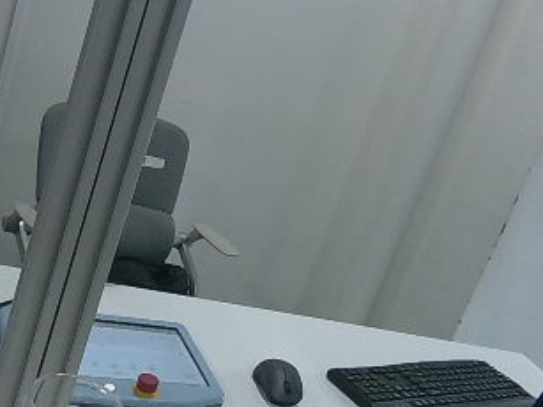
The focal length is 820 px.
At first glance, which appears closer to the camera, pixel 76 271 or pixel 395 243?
pixel 76 271

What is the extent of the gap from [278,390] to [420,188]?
161.9 centimetres

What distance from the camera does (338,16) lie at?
2763mm

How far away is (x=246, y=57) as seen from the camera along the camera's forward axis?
106.73 inches

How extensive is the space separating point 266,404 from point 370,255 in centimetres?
168.3

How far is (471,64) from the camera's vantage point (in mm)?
2665

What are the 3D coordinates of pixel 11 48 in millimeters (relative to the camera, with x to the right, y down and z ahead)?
(-776, -462, 2446)

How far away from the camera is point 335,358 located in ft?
4.845

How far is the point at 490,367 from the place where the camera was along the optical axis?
1662 millimetres

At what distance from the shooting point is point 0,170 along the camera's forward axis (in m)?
2.575

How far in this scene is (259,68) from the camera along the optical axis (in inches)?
107.83

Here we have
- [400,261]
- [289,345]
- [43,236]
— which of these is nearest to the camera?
[43,236]

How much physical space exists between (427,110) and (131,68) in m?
2.253

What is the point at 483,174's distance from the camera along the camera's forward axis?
2545mm

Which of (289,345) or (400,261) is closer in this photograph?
(289,345)

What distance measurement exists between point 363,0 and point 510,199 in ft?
2.732

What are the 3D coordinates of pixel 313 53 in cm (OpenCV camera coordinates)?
(14.0, -49.8, 278.4)

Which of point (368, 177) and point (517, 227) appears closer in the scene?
point (517, 227)

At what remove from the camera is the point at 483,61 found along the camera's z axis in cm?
262.6

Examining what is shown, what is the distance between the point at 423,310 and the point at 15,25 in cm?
153.7

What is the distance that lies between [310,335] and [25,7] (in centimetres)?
144.7

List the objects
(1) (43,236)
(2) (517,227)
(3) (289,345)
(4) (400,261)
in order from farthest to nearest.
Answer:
(4) (400,261) → (2) (517,227) → (3) (289,345) → (1) (43,236)

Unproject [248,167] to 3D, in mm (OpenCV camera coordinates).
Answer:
(-80, -125, 2854)
